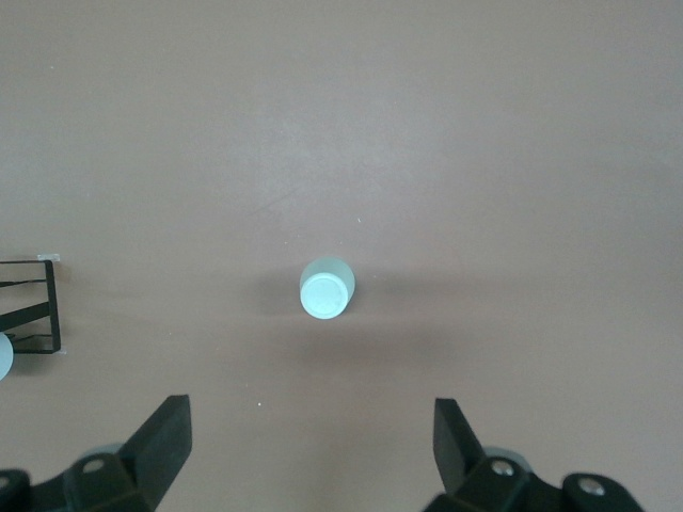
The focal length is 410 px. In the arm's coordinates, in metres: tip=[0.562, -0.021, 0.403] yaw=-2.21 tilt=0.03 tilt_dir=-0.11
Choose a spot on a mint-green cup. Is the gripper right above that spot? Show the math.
Mint-green cup: at (328, 282)
Spot straight below the gripper: (336, 284)
Offset right in the picture: about -0.010 m
Offset up in the picture: about 0.002 m
Picture right, in the arm's axes = (cos(yaw), sin(yaw)) = (cos(-2.21), sin(-2.21)) = (-0.597, -0.803)
Picture up, in the arm's axes = (-sin(yaw), cos(yaw)) = (0.803, -0.597)
Move = offset right * picture right + offset up * picture up = -0.010 * (-0.597, -0.803) + 0.002 * (0.803, -0.597) = (0.008, 0.007) m
Goal = tip + move = (0.562, -0.021) + (0.008, 0.007) = (0.570, -0.014) m
Length of the move = sqrt(0.008^2 + 0.007^2) = 0.011 m
Lined up (within 0.02 m)? 0.011 < 0.02, so yes
